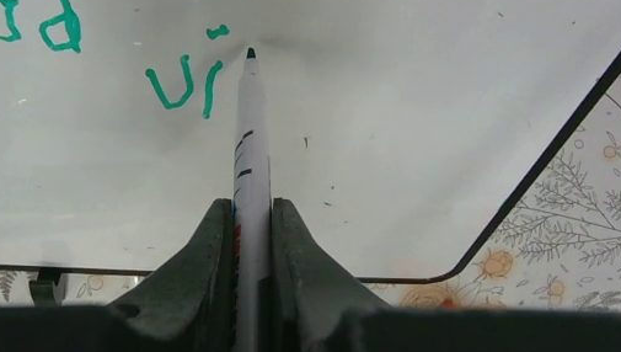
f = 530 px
- How much more remote from the camera is the point at (523, 102) than the point at (235, 260)?
[a] 31 mm [b] 55 mm [c] 97 mm [d] 17 mm
- [c] 97 mm
- How much more remote from the camera is the point at (378, 160) than the point at (143, 52)?
[a] 33 mm [b] 59 mm [c] 18 mm [d] 107 mm
- [b] 59 mm
- How much more remote from the camera is the point at (164, 257) than the point at (502, 27)?
[a] 789 mm [b] 411 mm [c] 215 mm [d] 112 mm
- [d] 112 mm
- Let me know whether the point at (604, 1) is farther from the camera than 91 mm.
[a] No [b] Yes
- [b] Yes
- need distance the point at (378, 160) to the point at (523, 102)
[a] 13 mm [b] 134 mm [c] 62 mm [d] 28 mm
- [c] 62 mm
